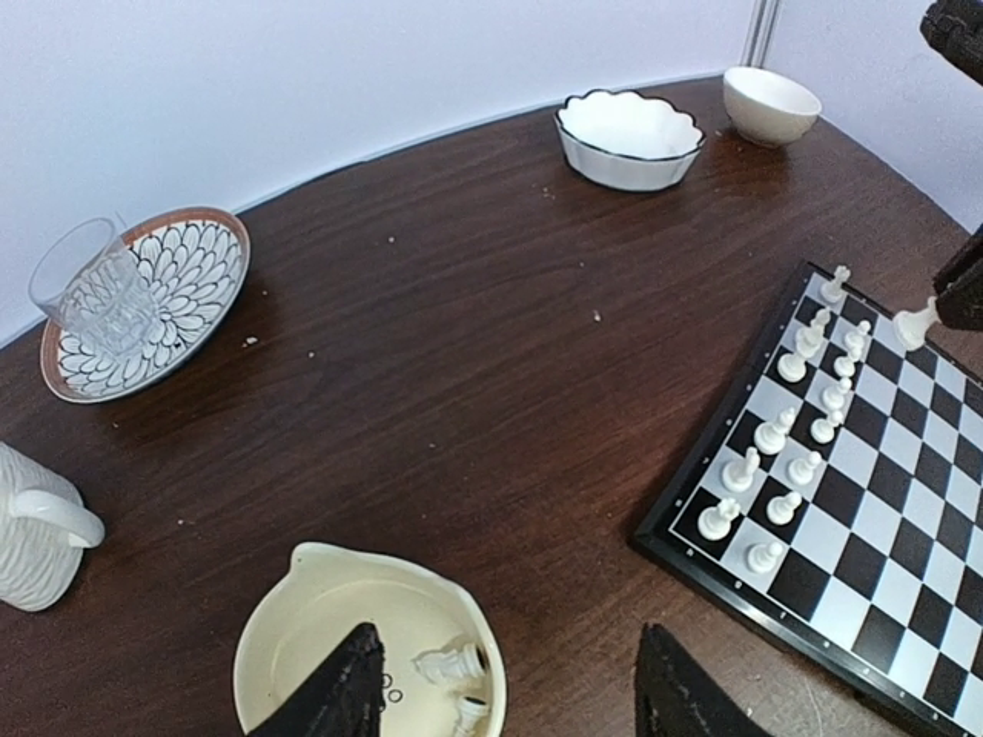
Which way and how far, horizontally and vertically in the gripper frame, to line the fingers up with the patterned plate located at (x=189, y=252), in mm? Left by 285 millimetres, then up by 31 millimetres
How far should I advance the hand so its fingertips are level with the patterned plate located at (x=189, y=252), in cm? 34 centimetres
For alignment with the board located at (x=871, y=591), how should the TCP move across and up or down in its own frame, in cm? Right by 20 centimetres, then down by 11 centimetres
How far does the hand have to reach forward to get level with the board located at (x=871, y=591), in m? 0.10 metres
